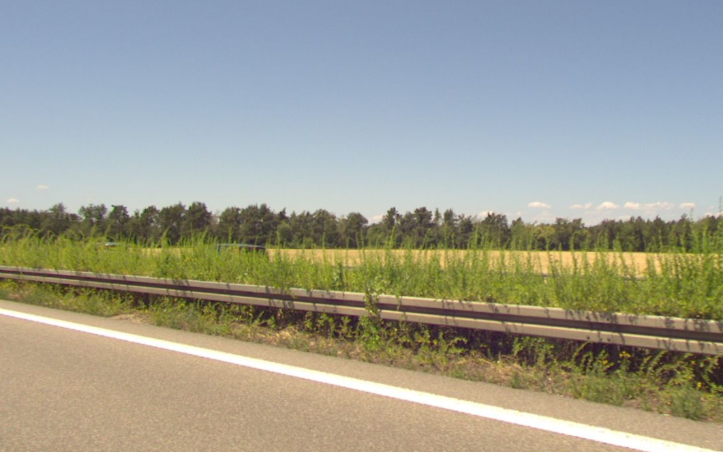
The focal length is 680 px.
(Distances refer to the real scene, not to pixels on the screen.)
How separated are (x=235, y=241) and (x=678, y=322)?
8222 mm

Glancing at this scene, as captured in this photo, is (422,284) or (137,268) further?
(137,268)

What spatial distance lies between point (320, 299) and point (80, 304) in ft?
24.7

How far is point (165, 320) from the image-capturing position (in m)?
12.1

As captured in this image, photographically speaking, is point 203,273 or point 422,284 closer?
point 422,284

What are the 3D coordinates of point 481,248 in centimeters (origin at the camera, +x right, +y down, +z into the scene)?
(157, 28, 875)

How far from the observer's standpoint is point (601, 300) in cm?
651

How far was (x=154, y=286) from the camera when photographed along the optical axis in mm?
12989

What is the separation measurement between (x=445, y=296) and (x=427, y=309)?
261mm

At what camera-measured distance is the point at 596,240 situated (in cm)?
715

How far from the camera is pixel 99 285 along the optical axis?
47.1 feet

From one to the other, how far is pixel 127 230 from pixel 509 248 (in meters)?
9.81

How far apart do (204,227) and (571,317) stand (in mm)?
8364

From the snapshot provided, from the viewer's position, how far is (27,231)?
19.1 meters

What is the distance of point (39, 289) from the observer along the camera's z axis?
17.2 meters

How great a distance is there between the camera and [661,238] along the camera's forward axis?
6582 millimetres

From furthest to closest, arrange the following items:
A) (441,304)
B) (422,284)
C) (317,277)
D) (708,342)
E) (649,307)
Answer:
(317,277)
(422,284)
(441,304)
(649,307)
(708,342)

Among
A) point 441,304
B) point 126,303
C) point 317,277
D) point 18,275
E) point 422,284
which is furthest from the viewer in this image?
point 18,275

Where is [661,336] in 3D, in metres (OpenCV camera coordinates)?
(2.74, 0.98, 5.98)

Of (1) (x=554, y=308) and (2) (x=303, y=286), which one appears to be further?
(2) (x=303, y=286)

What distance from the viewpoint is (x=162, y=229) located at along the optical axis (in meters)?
16.6

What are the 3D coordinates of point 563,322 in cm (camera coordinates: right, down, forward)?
(206, 95, 673)

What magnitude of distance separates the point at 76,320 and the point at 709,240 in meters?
10.6
